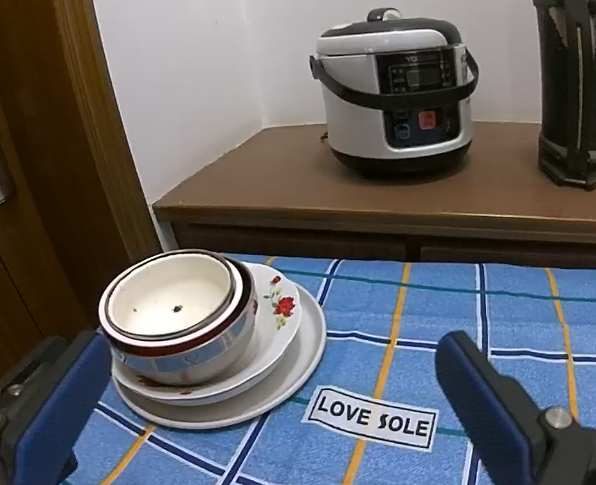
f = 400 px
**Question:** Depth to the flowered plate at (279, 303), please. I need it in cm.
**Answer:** About 35.0 cm

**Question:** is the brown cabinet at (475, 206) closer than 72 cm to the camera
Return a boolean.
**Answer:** True

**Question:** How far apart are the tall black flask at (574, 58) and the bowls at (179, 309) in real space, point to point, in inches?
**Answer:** About 19.2 in

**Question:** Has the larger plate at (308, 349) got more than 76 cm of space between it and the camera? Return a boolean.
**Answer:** False

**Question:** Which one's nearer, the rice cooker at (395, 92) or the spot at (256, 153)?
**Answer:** The rice cooker at (395, 92)

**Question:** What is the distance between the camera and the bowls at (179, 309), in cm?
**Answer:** About 32.4 cm

